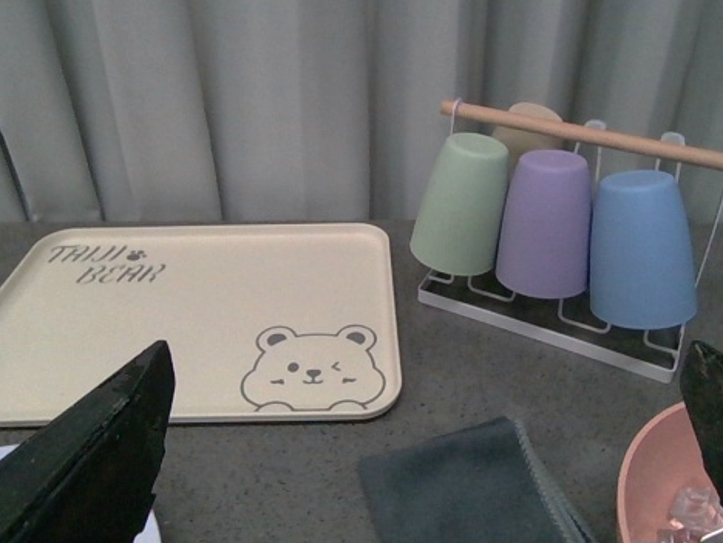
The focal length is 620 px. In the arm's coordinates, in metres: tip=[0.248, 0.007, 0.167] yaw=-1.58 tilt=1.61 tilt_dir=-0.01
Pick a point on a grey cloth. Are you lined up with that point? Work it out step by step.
Grey cloth: at (465, 505)
Where the gripper would land if lowered straight down: below the picture
Offset right in the picture ≈ 0.048 m
Offset up in the picture ≈ 0.185 m
Picture right, in the arm's axes = (cos(yaw), sin(yaw)) = (cos(-1.58), sin(-1.58)) = (-0.009, -1.000)
Picture up, in the arm's axes = (-sin(yaw), cos(yaw)) = (1.000, -0.009)
Move = offset right · picture right + offset up · picture up = 0.048 · (-0.009, -1.000) + 0.185 · (1.000, -0.009) = (0.185, -0.050) m
Goal = tip + move = (0.248, 0.007) + (0.185, -0.050) = (0.433, -0.043) m
Distance to move = √(0.185² + (-0.050)²) = 0.192 m
Lined up (within 0.02 m)? 0.192 ≥ 0.02, so no
